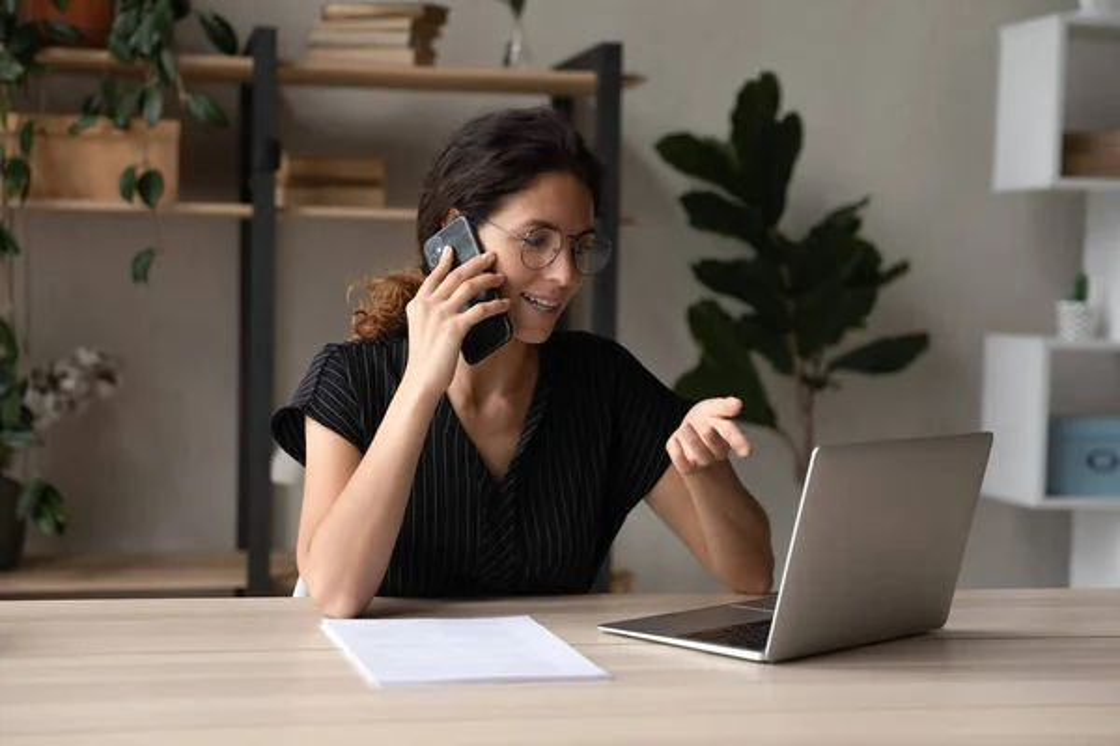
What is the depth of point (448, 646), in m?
1.729
